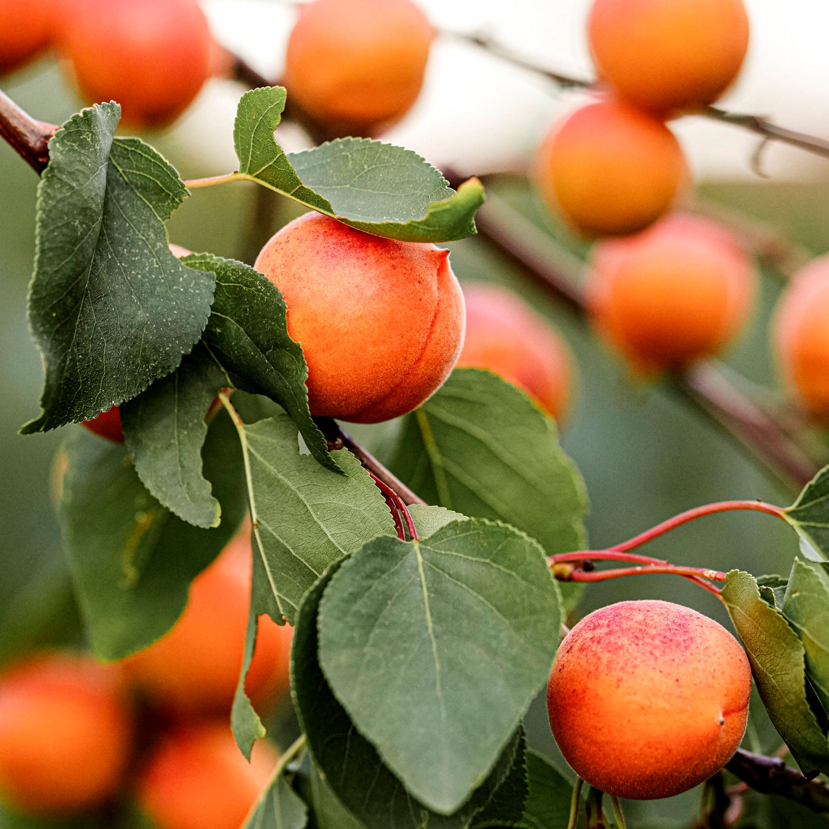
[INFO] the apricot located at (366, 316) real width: 1.9 inches
